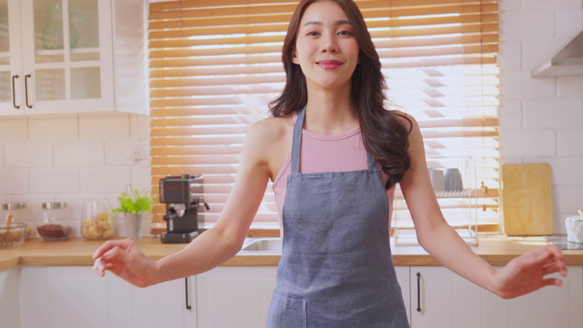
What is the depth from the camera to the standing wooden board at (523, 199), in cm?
325.0
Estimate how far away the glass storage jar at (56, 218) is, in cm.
353.1
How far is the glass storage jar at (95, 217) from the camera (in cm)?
346.3
